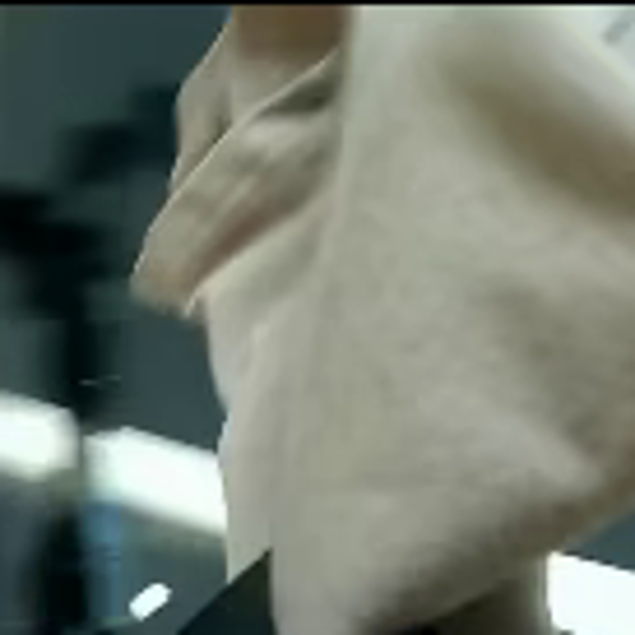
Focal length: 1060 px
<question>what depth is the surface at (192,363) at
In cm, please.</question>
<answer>In camera coordinates, the surface at (192,363) has a depth of 44.2 cm.</answer>
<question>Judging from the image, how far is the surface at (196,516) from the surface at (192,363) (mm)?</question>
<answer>The straight-line distance between the surface at (196,516) and the surface at (192,363) is 67 mm.</answer>
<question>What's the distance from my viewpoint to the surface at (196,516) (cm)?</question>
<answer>The surface at (196,516) sits 44.9 cm from the camera.</answer>
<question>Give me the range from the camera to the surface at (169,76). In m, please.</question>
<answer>The z-distance from the camera to the surface at (169,76) is 0.424 m.</answer>
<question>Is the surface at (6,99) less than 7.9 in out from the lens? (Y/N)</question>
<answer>N</answer>
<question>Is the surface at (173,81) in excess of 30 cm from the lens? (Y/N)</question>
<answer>Y</answer>
